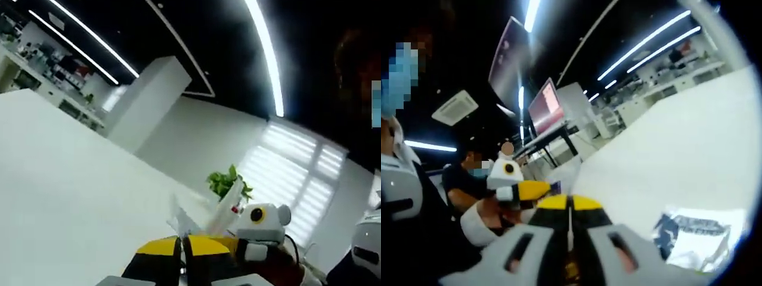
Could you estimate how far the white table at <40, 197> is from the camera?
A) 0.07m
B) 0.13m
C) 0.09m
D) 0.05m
B) 0.13m
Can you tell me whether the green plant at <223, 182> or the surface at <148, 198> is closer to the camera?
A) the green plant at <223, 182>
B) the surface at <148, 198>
B) the surface at <148, 198>
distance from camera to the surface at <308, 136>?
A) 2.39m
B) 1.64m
A) 2.39m
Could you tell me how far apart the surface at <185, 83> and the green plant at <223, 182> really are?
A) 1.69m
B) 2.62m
B) 2.62m
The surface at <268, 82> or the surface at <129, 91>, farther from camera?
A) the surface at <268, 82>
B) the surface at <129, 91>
B) the surface at <129, 91>
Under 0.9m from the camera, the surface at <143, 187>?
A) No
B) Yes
B) Yes
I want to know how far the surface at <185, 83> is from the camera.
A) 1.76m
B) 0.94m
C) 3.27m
C) 3.27m
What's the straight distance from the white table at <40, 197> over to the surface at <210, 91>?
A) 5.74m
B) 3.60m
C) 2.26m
B) 3.60m
